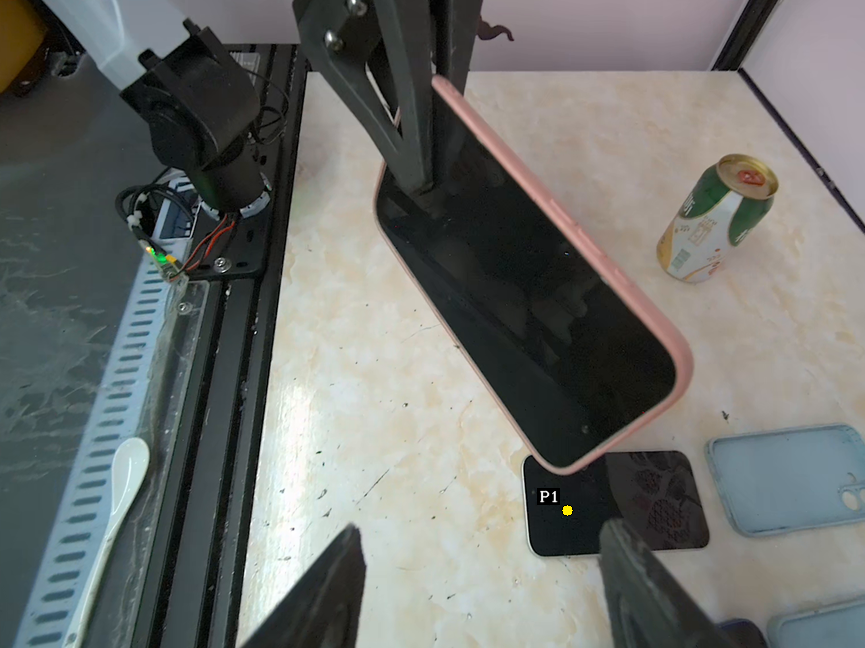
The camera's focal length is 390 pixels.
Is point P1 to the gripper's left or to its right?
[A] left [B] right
B

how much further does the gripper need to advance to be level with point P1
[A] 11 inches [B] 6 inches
B

